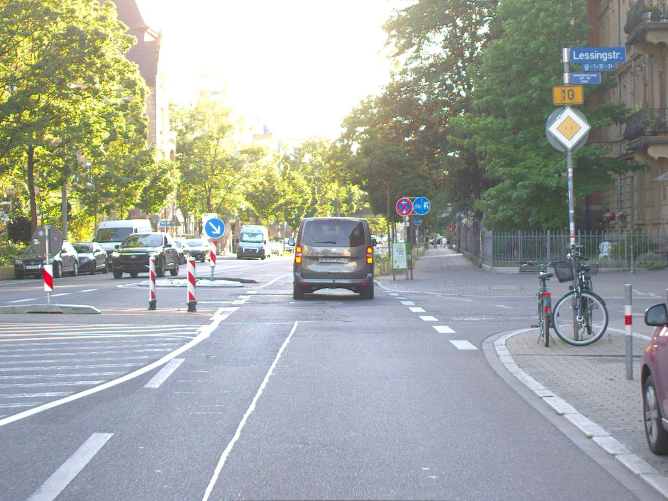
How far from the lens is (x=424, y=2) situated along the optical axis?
62.2m

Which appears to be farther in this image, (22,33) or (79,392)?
(22,33)

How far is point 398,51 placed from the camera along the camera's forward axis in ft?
218

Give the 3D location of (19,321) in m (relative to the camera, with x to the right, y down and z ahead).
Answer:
(-5.07, 1.13, 23.08)

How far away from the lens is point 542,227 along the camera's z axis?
2138 inches

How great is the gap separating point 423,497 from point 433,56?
5140 cm

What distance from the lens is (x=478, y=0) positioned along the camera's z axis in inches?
2168

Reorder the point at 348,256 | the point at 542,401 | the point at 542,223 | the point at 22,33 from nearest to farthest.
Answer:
the point at 542,401 < the point at 348,256 < the point at 22,33 < the point at 542,223

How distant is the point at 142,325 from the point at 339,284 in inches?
422

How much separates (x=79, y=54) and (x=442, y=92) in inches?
585

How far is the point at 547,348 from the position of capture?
18.2 meters

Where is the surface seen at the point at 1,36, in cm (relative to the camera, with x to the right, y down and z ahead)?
(-1104, -707, 4752)

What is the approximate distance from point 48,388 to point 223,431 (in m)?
3.26

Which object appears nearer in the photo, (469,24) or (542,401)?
(542,401)

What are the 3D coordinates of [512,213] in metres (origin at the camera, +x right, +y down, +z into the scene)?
(6.34, -1.31, 50.69)

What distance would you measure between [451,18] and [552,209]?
9155 mm

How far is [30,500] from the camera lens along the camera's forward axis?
802 centimetres

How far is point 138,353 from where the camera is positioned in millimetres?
17354

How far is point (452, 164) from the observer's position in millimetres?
67753

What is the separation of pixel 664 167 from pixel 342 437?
1668 inches

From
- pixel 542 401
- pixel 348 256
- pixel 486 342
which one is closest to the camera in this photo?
pixel 542 401

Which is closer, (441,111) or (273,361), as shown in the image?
(273,361)

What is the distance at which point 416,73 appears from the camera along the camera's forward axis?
6159cm
